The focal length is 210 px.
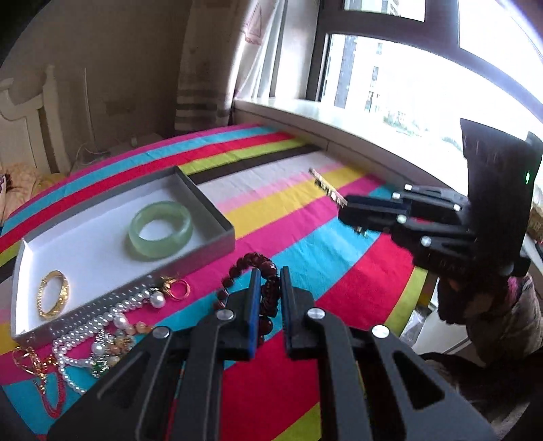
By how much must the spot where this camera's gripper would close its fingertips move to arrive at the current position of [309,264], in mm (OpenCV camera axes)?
(41, 9, 86)

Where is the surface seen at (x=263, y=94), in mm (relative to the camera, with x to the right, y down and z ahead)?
(-30, -525, 738)

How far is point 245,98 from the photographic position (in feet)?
2.21

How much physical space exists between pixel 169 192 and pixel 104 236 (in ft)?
0.38

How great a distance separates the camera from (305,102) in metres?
0.77

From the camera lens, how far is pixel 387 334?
0.06 metres

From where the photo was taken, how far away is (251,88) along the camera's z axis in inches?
26.31

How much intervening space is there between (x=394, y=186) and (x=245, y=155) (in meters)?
0.32

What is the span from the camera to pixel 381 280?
20.7 cm

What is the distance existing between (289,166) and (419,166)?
269 millimetres

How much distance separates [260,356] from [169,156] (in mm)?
398

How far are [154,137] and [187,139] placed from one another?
1.975 ft

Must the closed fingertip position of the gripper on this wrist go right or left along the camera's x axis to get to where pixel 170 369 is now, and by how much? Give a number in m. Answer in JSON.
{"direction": "left", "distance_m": 0.036}

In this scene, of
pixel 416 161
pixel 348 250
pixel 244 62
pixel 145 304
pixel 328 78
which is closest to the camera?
pixel 145 304

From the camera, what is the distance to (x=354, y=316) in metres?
0.17

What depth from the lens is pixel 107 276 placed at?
0.17 m

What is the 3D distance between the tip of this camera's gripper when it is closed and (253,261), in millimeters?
16

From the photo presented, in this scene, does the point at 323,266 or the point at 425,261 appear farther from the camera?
the point at 323,266

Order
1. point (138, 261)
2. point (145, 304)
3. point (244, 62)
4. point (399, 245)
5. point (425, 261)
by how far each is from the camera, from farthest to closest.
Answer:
point (244, 62), point (138, 261), point (145, 304), point (399, 245), point (425, 261)

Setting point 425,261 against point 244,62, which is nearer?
point 425,261

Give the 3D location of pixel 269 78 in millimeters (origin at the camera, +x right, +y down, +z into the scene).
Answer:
(-5, -587, 700)

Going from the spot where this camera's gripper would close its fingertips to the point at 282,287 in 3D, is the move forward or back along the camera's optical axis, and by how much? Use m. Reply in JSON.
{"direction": "back", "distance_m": 0.030}

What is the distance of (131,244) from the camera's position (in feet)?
0.66

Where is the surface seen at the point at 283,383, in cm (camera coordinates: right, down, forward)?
(1.0, 12.0, 12.5)

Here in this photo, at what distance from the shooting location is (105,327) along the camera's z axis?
0.12 meters

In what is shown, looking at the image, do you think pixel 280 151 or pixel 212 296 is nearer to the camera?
pixel 212 296

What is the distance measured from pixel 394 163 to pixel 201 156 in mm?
399
